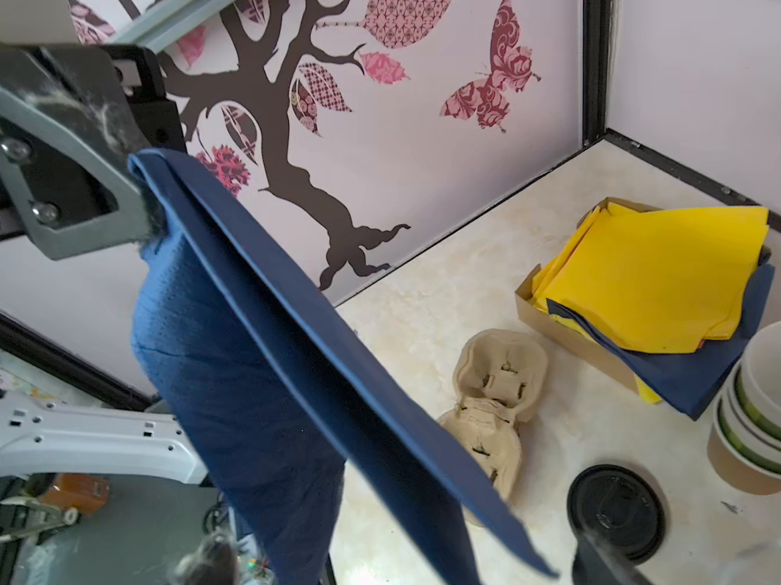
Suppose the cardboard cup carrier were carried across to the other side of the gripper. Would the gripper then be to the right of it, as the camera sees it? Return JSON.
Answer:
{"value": "yes"}
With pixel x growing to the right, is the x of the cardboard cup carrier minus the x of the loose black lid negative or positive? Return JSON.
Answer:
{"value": "negative"}
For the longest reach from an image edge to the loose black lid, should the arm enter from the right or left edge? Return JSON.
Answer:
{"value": "left"}
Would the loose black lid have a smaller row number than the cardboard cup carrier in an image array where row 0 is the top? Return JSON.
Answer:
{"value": "no"}
